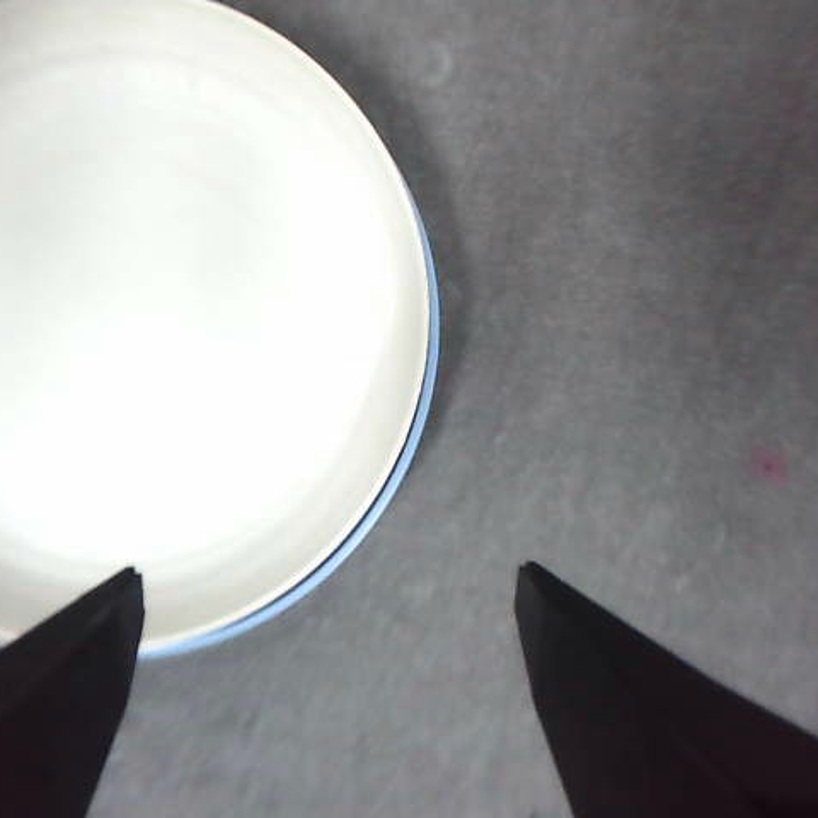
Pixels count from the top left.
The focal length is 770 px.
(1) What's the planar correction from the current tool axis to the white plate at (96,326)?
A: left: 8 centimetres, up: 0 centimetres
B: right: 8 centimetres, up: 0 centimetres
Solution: A
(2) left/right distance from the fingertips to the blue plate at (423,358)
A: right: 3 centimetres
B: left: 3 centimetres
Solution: A
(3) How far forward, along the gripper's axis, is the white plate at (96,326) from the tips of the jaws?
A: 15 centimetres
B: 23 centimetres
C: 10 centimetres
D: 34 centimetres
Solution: A
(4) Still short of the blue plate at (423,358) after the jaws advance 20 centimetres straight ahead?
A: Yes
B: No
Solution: B
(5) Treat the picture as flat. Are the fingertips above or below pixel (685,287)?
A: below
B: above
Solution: A
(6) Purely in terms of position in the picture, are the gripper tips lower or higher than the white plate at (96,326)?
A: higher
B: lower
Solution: B
